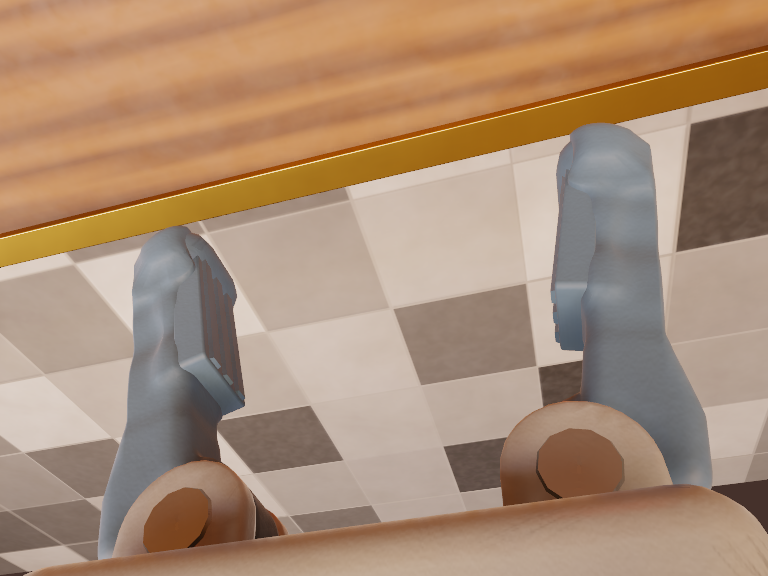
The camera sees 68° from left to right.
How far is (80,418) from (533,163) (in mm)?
2261

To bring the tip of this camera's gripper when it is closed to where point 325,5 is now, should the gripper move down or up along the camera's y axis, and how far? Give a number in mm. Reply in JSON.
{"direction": "up", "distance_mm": 234}

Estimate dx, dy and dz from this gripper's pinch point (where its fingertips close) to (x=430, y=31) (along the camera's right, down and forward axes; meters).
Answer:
(0.043, -0.218, 0.392)

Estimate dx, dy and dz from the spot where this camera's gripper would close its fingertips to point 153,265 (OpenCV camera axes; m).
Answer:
(-0.046, 0.011, -0.009)

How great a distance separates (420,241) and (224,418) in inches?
52.74

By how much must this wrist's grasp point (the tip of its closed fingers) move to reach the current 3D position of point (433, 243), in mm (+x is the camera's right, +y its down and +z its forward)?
(167, -134, 1778)

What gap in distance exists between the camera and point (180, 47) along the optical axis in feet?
1.712

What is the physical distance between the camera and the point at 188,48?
522mm

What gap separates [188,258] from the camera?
113 mm

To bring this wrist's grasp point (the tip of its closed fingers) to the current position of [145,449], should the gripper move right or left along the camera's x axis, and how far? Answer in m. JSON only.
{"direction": "left", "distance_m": 0.035}

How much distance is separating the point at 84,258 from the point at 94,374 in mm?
662

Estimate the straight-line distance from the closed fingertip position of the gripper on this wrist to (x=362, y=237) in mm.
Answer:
1766

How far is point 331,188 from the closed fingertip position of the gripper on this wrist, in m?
0.506

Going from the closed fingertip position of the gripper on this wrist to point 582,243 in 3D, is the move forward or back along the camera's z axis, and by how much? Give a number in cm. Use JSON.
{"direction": "back", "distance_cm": 3.3}

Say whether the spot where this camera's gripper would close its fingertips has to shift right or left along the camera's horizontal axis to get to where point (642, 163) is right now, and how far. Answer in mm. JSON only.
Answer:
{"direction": "right", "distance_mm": 45}

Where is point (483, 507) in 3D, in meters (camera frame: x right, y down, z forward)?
(0.568, 1.253, 3.227)

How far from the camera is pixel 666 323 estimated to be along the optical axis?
85.83 inches

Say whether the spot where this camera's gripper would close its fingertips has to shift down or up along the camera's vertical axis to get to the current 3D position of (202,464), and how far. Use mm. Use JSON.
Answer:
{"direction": "down", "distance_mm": 39}

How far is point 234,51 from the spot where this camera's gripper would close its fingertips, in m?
0.472

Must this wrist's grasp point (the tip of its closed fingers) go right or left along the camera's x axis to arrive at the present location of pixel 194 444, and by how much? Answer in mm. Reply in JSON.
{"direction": "left", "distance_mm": 28}
